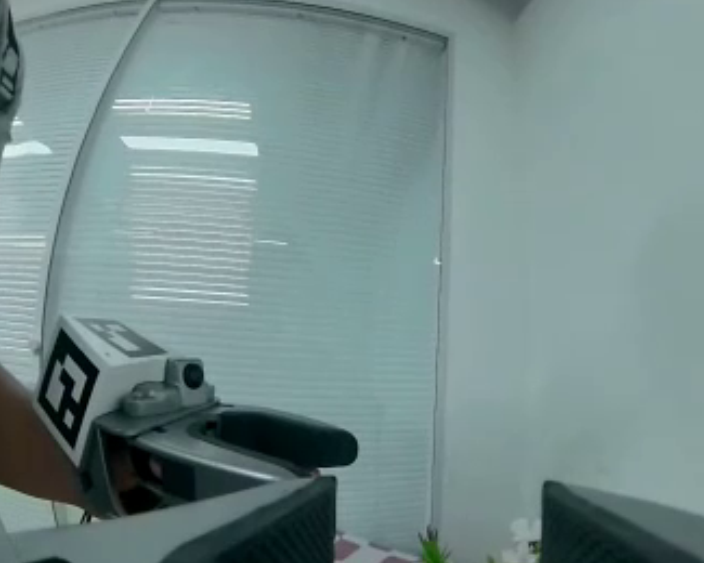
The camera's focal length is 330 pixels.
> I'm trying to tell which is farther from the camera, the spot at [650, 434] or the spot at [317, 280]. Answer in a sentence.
It's the spot at [317, 280].
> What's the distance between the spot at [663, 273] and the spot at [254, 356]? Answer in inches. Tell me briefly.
Roughly 35.9 in in a straight line.
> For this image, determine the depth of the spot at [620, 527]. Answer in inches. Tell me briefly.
Looks like 1.7 in.
